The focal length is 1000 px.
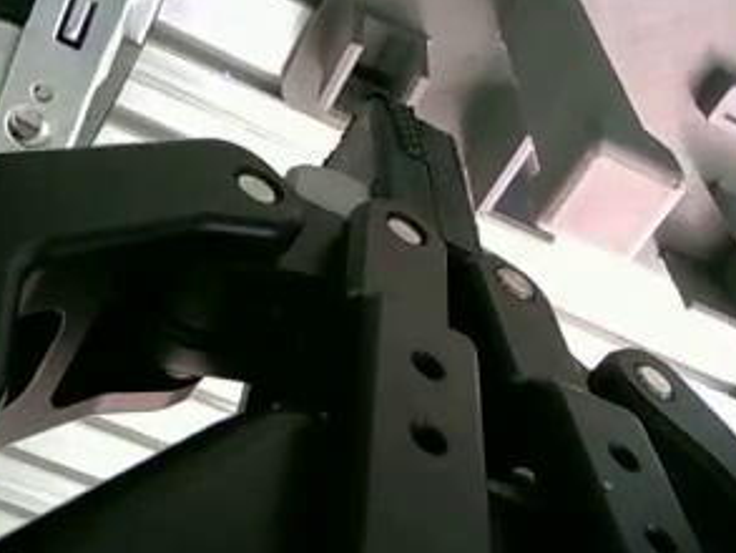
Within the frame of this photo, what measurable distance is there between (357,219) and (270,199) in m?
0.012

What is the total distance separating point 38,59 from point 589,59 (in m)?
0.159

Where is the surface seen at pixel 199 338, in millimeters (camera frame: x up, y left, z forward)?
(-7, 19, 113)

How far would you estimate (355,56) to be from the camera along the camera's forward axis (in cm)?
32.6

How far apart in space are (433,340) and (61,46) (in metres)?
0.123

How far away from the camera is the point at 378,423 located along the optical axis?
86mm

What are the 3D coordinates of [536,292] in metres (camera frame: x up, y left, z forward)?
(-0.002, -0.022, 0.133)

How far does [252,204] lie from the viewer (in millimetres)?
114

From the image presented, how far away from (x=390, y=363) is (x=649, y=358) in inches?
1.90

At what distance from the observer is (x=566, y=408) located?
10.3 cm

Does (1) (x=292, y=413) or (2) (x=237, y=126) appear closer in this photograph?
(1) (x=292, y=413)

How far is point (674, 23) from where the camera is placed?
1.178 ft

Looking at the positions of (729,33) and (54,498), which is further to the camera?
(54,498)

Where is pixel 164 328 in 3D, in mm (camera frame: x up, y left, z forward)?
(-6, 23, 112)

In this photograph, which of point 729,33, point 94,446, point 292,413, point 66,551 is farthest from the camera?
point 94,446

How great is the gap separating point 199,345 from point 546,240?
295mm

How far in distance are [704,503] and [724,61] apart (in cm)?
29.2

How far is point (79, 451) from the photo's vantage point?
48.9 cm

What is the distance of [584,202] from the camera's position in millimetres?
241

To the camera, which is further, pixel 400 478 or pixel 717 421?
pixel 717 421

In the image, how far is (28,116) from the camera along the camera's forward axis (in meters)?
0.201

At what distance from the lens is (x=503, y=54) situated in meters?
0.367

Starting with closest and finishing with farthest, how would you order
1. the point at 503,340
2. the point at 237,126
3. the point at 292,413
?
1. the point at 292,413
2. the point at 503,340
3. the point at 237,126
